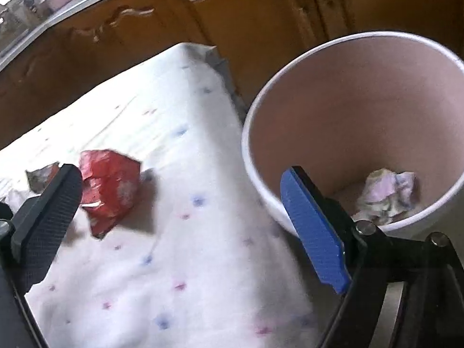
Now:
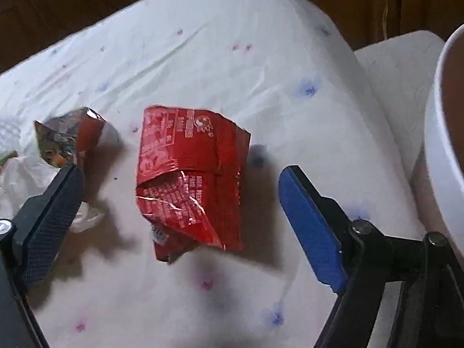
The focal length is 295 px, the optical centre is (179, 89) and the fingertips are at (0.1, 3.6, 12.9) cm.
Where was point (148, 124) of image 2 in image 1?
[81, 162]
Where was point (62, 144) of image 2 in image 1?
[43, 184]
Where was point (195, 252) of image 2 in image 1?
[112, 230]
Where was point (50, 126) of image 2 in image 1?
[36, 173]
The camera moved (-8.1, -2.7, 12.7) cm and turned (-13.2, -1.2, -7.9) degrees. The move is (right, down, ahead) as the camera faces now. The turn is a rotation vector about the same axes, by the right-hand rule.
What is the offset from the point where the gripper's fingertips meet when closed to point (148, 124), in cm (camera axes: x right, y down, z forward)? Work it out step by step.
Same point in image 1: (81, 162)
Lens distortion: too large to triangulate
Depth by eye ≈ 16.1 cm
Right of the camera = (x - centre x) * depth / focal length = (148 - 179) * 16.1 / 295 = -1.7 cm
Down from the camera = (y - centre y) * depth / focal length = (124 - 89) * 16.1 / 295 = 1.9 cm
From the fingertips = (right, down, depth) - fingertips = (-1.7, 1.9, 16.1) - (0.1, 3.6, 12.9) = (-1.8, -1.7, 3.2) cm
Is that point where the fingertips would close? no
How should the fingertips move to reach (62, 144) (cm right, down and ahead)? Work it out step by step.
Same point in image 1: (43, 184)
Lens distortion: too large to triangulate
Depth by eye ≈ 21.8 cm
Right of the camera ≈ -9.2 cm
Down from the camera ≈ 4.3 cm
From the fingertips = (right, down, depth) - fingertips = (-9.2, 4.3, 21.8) - (0.1, 3.6, 12.9) = (-9.3, 0.7, 8.9) cm
Is that point where the fingertips would close? no
